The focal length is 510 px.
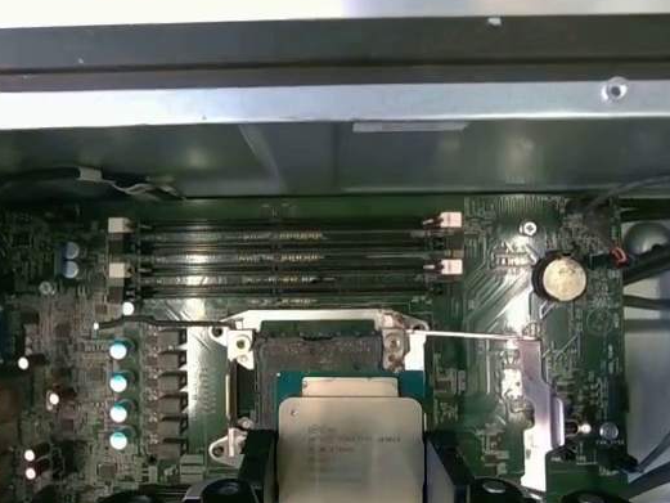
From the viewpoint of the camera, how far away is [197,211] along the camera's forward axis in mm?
240

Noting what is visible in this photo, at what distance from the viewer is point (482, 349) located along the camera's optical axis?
0.240 metres

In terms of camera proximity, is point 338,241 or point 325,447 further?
point 338,241

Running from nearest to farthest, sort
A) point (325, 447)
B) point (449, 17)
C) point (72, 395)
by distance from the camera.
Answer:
point (449, 17)
point (325, 447)
point (72, 395)

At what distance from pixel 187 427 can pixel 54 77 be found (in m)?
0.186

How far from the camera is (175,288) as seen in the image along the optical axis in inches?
9.35

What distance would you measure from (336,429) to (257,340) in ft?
0.304

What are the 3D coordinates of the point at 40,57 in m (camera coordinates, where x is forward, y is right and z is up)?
(0.091, -0.054, 0.036)

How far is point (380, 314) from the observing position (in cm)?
23.8

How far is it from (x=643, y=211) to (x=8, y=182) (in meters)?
0.281

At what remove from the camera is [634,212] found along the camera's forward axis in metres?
0.255

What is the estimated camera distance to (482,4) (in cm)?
9.1

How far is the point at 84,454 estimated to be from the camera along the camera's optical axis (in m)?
0.235

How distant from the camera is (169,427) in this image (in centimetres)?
23.0

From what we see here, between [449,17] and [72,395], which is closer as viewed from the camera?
[449,17]

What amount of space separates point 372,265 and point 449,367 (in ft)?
0.195

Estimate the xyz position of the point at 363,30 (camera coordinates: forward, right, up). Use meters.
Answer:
(0.091, 0.005, 0.040)
